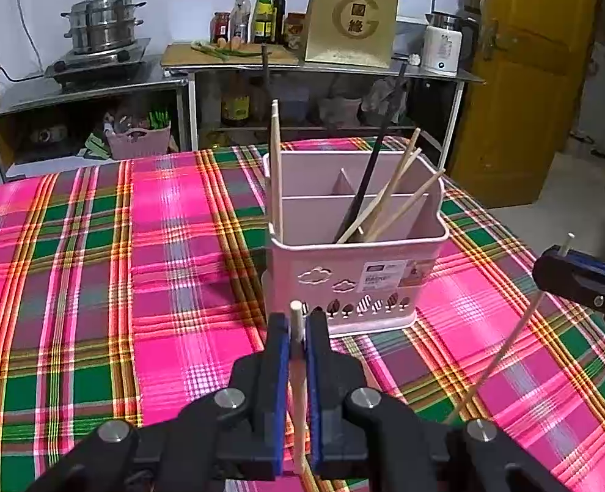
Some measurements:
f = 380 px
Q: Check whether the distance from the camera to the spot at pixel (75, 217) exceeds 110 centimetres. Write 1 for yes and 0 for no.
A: 0
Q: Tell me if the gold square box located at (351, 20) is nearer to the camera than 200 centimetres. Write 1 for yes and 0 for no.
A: 1
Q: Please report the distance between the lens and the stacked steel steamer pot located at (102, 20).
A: Around 93.2 centimetres.
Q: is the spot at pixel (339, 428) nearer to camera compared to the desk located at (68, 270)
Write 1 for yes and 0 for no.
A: 1
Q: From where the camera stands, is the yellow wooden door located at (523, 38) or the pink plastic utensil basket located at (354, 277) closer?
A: The pink plastic utensil basket.
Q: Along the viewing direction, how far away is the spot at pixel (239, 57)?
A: Around 106.0 centimetres.
